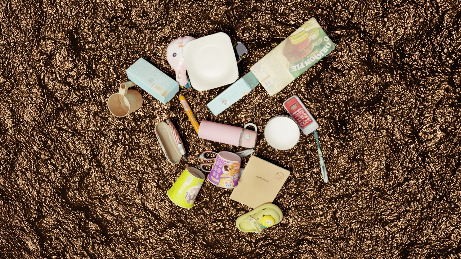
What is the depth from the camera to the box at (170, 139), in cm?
119.8
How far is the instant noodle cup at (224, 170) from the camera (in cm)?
114.3
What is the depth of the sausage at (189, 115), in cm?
117.4
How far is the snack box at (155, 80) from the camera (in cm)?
112.2
